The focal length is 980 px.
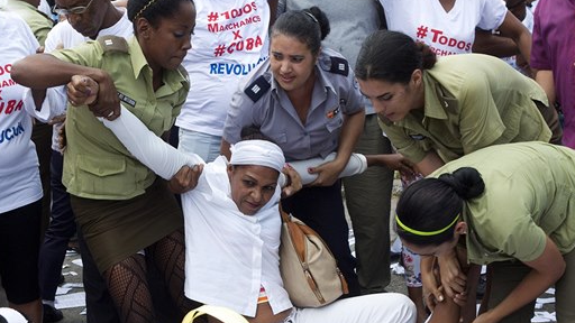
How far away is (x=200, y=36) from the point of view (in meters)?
4.60

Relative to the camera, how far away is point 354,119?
446cm

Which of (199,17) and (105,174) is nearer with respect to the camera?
(105,174)

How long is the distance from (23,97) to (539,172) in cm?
207

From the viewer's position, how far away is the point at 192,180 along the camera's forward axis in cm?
384

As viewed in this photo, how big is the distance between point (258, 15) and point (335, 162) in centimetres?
87

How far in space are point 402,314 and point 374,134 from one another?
4.02 feet

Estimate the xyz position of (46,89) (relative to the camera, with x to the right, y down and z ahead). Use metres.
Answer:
(-0.93, -0.28, 3.82)

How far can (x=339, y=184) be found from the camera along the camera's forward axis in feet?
14.8

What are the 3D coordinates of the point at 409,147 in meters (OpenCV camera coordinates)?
(0.51, -0.06, 4.07)

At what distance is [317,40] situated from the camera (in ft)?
13.6

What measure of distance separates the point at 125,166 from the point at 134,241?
30cm

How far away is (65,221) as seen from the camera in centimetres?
509

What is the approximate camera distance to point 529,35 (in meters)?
5.05

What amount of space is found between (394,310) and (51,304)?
2.12 metres

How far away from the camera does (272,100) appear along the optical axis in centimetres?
420

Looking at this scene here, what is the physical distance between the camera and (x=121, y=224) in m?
3.80

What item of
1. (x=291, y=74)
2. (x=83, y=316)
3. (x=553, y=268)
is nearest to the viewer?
(x=553, y=268)

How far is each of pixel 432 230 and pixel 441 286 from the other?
0.54 metres

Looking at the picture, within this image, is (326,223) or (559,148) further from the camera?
(326,223)

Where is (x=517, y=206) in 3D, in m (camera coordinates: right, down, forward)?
(0.77, 0.15, 3.27)

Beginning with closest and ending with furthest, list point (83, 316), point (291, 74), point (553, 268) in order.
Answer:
point (553, 268) → point (291, 74) → point (83, 316)

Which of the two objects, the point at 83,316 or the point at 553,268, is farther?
the point at 83,316
